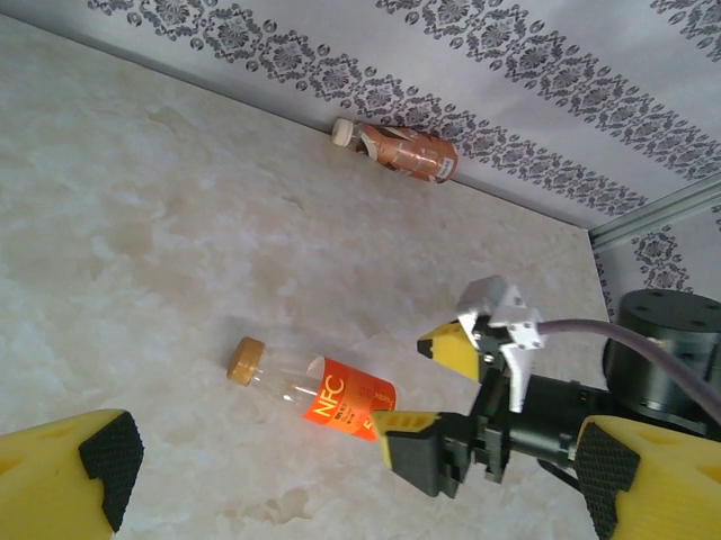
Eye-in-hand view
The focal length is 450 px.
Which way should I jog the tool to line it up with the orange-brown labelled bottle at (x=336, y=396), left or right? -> Left
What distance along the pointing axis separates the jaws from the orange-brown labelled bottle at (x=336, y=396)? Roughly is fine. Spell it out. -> Twenty-three centimetres
